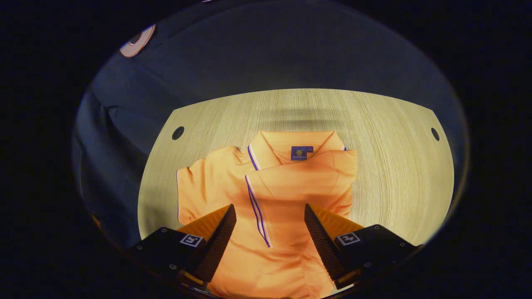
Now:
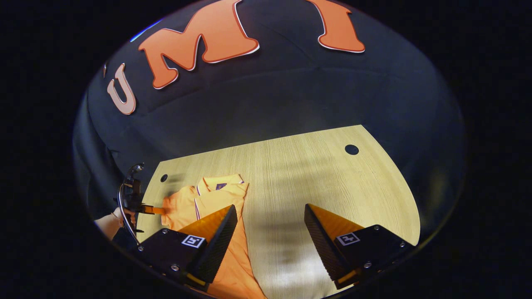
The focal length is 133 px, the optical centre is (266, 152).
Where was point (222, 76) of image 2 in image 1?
out of view
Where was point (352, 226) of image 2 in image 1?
on the gripper
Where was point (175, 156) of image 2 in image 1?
[199, 98]
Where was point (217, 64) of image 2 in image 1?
out of view
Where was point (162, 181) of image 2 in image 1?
[175, 137]
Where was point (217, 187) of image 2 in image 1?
[295, 155]
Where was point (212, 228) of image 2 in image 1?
on the gripper
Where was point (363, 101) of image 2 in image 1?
out of view
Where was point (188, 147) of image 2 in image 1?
[228, 81]
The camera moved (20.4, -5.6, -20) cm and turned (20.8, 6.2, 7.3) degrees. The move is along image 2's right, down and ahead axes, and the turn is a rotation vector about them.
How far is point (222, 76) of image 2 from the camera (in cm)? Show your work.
Same point in image 1: out of view, so can't triangulate
Depth by eye ≈ 30.4 cm
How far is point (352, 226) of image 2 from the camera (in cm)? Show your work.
Same point in image 1: it moves with the camera, so can't triangulate
Depth by eye ≈ 8.0 cm
